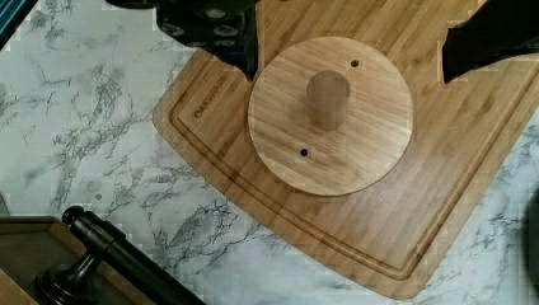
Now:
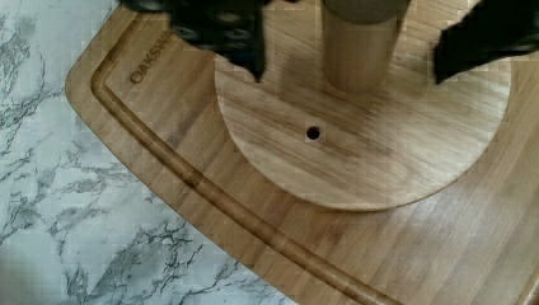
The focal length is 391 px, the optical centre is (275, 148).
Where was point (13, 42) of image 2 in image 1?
[109, 84]
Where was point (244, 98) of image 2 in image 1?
[265, 132]
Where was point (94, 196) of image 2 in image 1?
[170, 185]
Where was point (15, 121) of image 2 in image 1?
[114, 137]
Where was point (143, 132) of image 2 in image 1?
[202, 147]
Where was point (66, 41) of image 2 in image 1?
[146, 85]
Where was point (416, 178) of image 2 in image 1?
[359, 178]
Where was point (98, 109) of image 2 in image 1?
[174, 133]
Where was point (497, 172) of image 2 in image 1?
[407, 174]
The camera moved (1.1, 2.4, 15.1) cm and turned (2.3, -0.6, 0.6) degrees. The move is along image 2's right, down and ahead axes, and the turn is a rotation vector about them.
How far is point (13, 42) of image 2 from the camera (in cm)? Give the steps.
Same point in image 1: (109, 84)
Lens distortion: small
Without the rotation = (109, 84) rotated by (-2.3, 0.6, -0.6) degrees = (114, 102)
Disparity in x = 114 − 13 = 101 px
Pixels from centre = 114 − 275 = -161 px
Depth = (focal length × move right − pixels from centre × move ahead) ÷ disparity = (391 × 1.1 − (-161) × 15.1) ÷ 101 = (430.1 − (-2431.1)) ÷ 101 = 2861.2 ÷ 101 = 28.3 cm
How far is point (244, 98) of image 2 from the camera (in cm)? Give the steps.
Same point in image 1: (265, 132)
Lens distortion: small
Without the rotation = (265, 132) rotated by (-2.3, 0.6, -0.6) degrees = (269, 148)
Disparity in y = 148 − 98 = 50 px
Pixels from centre = 148 − 148 = 0 px
Depth = (focal length × move down − pixels from centre × move ahead) ÷ disparity = (391 × 2.4 − 0 × 15.1) ÷ 50 = (938.4 − 0) ÷ 50 = 938.4 ÷ 50 = 18.8 cm
